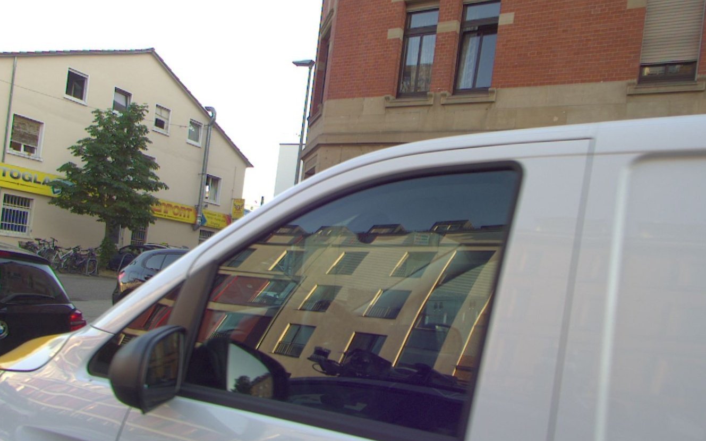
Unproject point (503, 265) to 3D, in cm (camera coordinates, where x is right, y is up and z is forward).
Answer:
(31, -9, 106)

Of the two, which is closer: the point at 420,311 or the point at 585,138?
the point at 585,138

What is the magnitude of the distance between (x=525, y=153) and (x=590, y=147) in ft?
0.60

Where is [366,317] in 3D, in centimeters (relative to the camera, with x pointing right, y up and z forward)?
(8, -51, 280)

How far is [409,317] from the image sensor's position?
2.78 m

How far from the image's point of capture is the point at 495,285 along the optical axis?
1178 mm

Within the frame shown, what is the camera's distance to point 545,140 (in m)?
1.15

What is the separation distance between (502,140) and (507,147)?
12cm

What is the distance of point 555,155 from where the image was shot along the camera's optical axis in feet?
4.20

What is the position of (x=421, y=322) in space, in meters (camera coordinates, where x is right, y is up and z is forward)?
(0.37, -0.51, 2.71)

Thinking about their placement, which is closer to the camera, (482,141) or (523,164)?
(523,164)

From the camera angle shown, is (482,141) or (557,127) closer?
(557,127)

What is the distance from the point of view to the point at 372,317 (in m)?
2.78

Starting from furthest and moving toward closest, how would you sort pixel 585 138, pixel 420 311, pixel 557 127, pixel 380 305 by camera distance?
1. pixel 380 305
2. pixel 420 311
3. pixel 585 138
4. pixel 557 127

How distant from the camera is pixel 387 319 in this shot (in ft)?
8.86

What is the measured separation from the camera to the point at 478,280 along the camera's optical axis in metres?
1.04

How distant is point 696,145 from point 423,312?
1.76 metres

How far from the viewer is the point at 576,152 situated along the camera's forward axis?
1.08 meters

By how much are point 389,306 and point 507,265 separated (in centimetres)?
174

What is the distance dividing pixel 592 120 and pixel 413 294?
169cm

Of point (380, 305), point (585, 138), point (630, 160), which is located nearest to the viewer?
point (630, 160)

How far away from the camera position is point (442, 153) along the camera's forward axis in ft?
4.49

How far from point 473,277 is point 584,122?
1.20 feet
